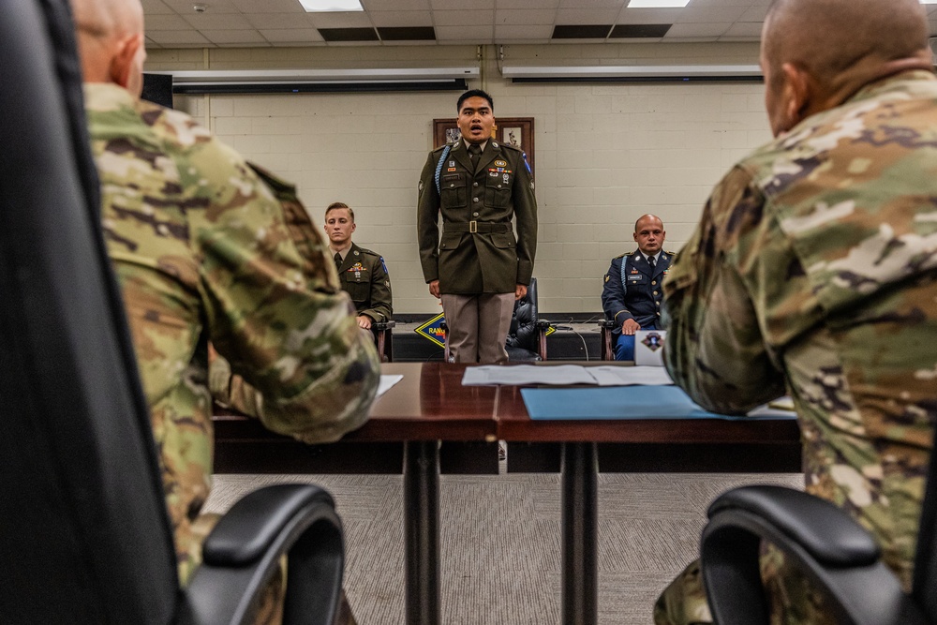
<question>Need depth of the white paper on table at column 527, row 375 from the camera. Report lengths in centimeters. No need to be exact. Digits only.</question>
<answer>149</answer>
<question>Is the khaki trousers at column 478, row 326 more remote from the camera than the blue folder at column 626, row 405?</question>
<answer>Yes</answer>
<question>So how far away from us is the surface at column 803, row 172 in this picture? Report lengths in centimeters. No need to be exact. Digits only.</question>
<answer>102</answer>
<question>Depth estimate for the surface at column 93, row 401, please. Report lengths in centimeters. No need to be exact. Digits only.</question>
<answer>79</answer>
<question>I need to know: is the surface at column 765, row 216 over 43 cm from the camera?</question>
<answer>Yes</answer>
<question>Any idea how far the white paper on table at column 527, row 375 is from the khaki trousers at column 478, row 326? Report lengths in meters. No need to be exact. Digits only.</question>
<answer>1.60</answer>
